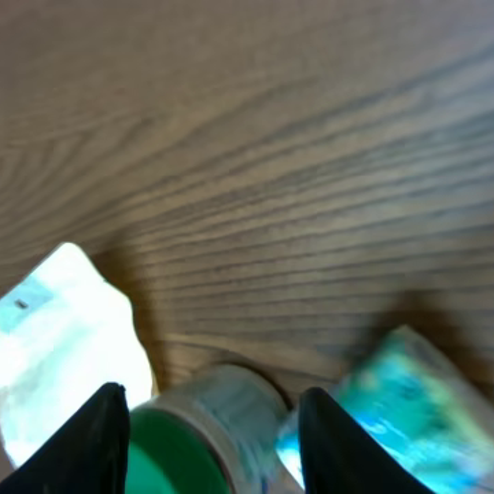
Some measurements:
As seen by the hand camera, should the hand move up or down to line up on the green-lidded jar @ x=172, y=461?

down

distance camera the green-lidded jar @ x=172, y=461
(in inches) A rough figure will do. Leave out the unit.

6

